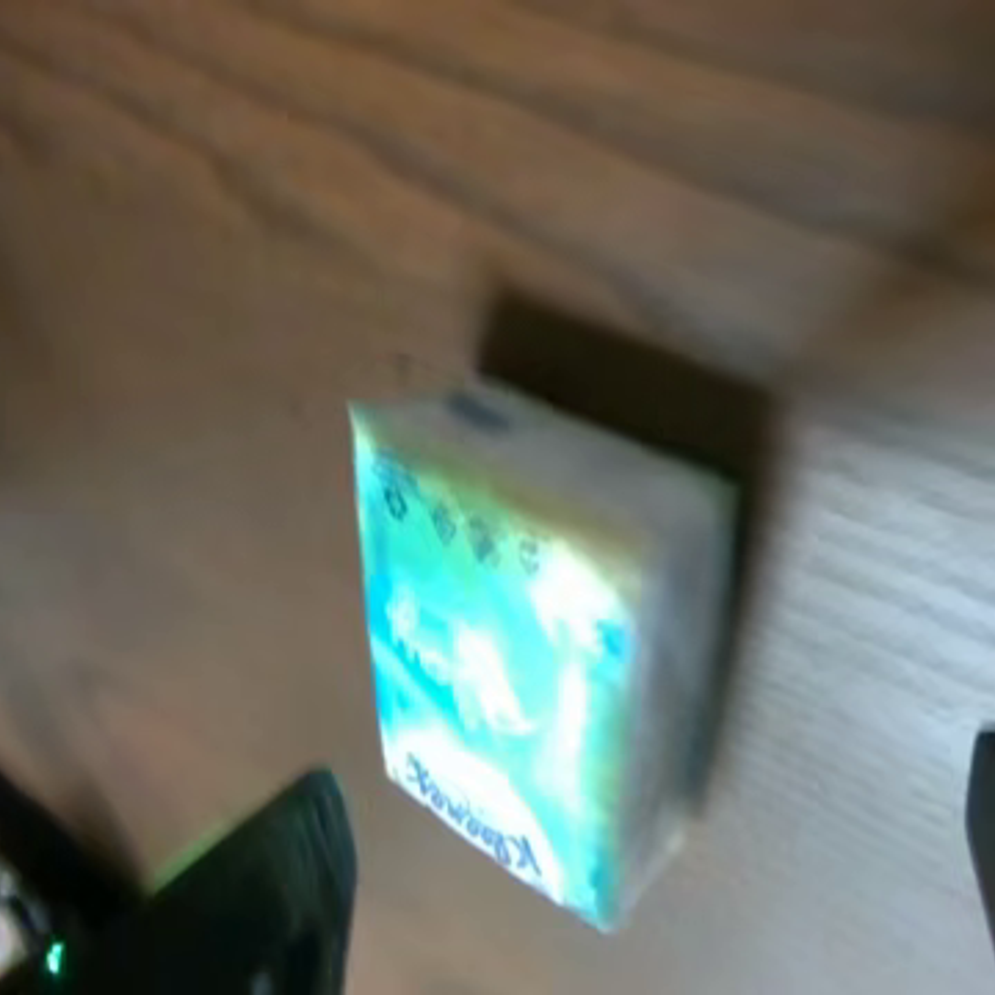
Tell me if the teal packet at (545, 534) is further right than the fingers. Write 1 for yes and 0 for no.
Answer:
0
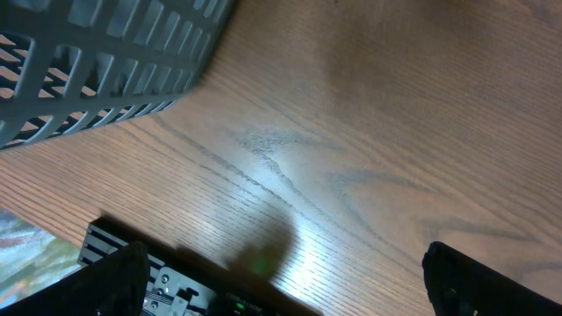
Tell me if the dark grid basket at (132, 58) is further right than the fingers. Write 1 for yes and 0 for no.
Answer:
0
